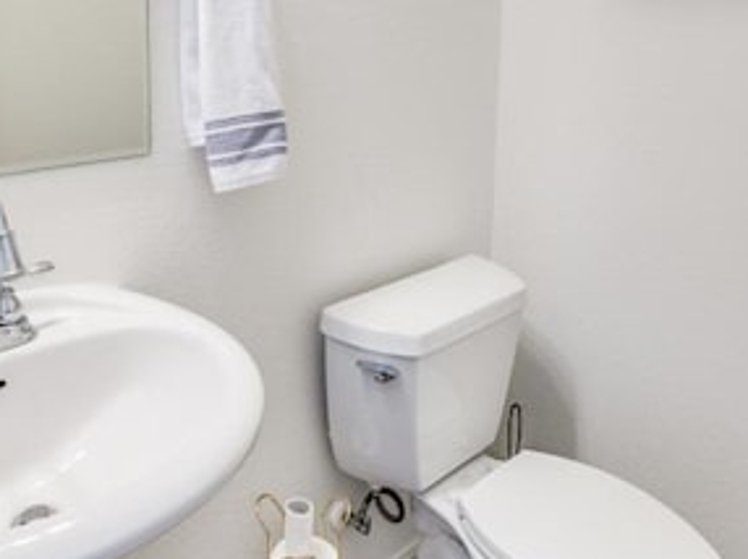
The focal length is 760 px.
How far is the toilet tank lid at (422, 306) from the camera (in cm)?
136.2
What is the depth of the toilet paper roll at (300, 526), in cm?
130.0
